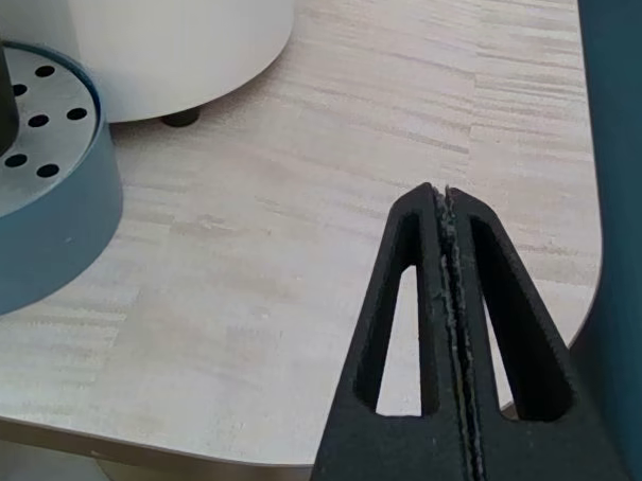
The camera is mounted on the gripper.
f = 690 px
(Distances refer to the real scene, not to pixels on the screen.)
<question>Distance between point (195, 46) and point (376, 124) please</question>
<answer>distance from point (195, 46) to point (376, 124) is roughly 3.9 inches</answer>
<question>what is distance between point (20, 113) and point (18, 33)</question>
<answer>Point (20, 113) and point (18, 33) are 1.7 inches apart.</answer>
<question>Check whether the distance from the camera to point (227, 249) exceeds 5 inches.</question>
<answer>yes</answer>
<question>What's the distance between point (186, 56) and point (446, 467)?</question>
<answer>A straight line from point (186, 56) to point (446, 467) would be 11.1 inches long.</answer>
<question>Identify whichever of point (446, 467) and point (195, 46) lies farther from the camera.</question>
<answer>For point (446, 467) versus point (195, 46), the deeper object is point (195, 46).</answer>
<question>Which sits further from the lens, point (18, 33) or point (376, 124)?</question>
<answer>Seen from the camera, of point (376, 124) and point (18, 33) the further one is point (376, 124).</answer>
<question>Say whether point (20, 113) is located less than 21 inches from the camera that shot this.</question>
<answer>yes</answer>
